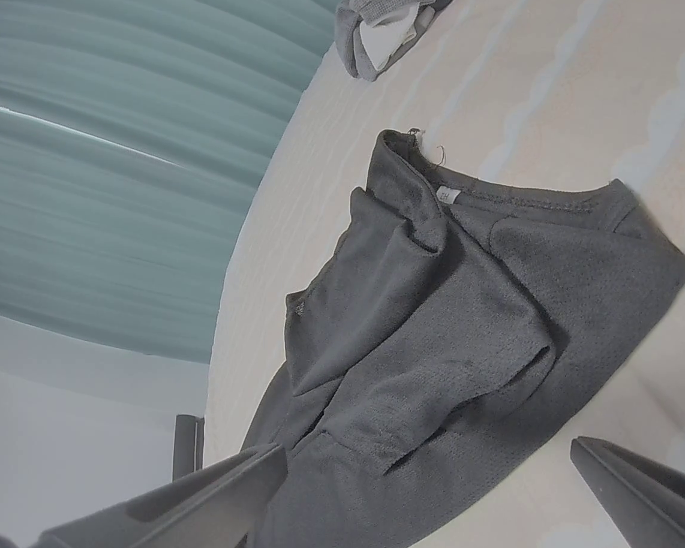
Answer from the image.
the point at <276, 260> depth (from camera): 21.4 in
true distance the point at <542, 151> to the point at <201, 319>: 97.4 in
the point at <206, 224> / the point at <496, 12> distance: 74.3 in
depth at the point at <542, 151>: 4.7 in
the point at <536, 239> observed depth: 4.0 in
